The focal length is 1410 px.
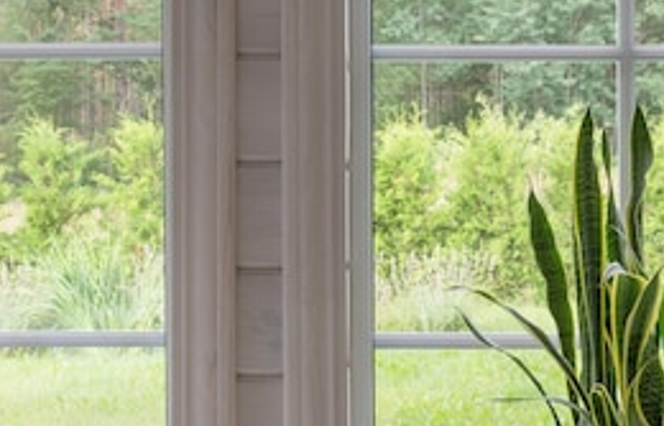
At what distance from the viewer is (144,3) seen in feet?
8.73

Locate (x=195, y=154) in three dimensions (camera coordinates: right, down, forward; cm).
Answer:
(-23, -10, 234)

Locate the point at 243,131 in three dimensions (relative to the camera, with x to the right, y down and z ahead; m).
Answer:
(-0.15, -0.14, 2.38)

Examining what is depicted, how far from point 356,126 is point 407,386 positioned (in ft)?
1.62

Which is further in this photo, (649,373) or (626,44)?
(626,44)

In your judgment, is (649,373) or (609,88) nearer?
(649,373)

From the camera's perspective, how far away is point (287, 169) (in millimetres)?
2333

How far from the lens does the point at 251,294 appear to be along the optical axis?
2.38 meters

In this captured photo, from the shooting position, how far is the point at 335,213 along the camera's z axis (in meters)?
2.34

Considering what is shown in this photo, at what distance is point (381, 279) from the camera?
2633 millimetres

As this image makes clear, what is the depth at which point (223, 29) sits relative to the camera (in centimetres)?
235

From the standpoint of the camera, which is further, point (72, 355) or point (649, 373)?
point (72, 355)

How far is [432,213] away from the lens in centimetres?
264

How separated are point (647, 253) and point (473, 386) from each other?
16.1 inches

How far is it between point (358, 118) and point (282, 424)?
605 mm

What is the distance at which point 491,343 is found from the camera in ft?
8.25

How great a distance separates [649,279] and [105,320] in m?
1.02

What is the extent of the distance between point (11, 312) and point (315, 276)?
0.67 m

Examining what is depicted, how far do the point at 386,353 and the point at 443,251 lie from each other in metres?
0.22

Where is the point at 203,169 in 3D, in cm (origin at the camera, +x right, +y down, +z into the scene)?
(-21, -7, 233)

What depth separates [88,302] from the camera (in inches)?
104
